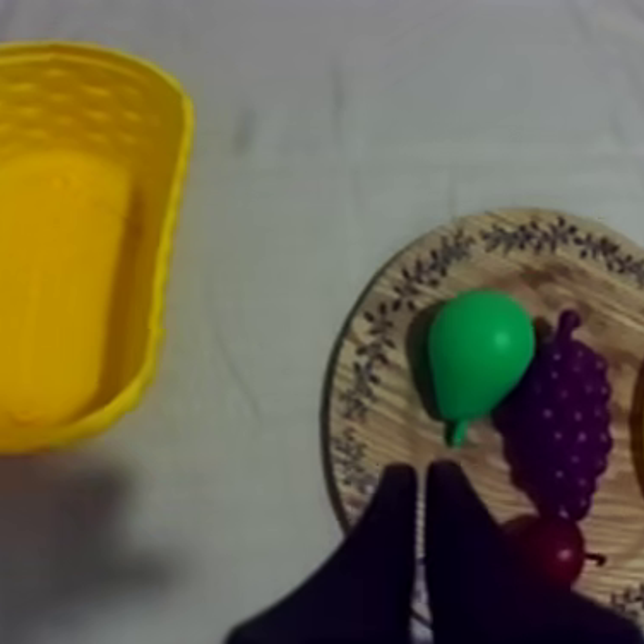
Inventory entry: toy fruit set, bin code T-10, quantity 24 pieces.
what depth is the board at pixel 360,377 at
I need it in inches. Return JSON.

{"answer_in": 16.7}

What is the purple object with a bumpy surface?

It is a toy bunch of grapes.

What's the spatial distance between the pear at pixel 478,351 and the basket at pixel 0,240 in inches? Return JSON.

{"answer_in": 12.9}

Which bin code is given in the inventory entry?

The bin code is T-10.

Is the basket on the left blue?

No, the basket on the left is yellow.

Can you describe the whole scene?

A round wooden board with a leafy border holds toy fruit, including a green pear, purple grapes and a small red fruit. A yellow basket sits to the left on a pale cloth. Dark gripper fingers reach in from the bottom of the view.

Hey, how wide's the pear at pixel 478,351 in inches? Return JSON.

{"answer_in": 3.1}

